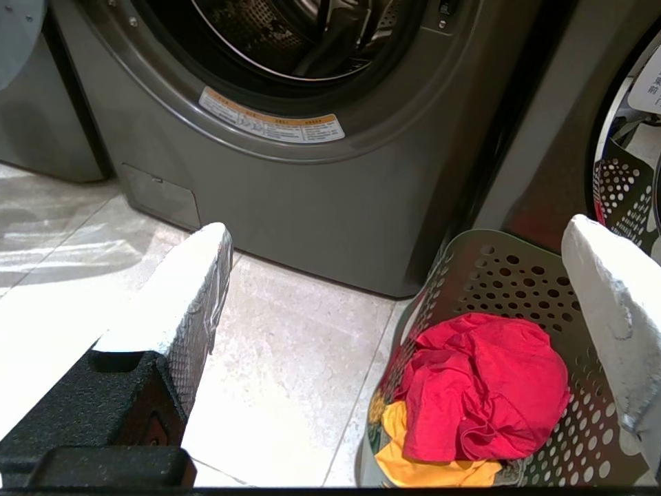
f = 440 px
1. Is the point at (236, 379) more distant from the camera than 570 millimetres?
Yes
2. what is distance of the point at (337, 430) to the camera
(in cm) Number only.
73.4
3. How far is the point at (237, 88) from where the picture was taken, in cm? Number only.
69.5
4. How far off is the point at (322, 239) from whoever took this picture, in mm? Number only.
817
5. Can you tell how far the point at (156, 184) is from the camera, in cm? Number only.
87.5
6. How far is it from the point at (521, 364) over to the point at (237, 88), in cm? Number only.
59.8
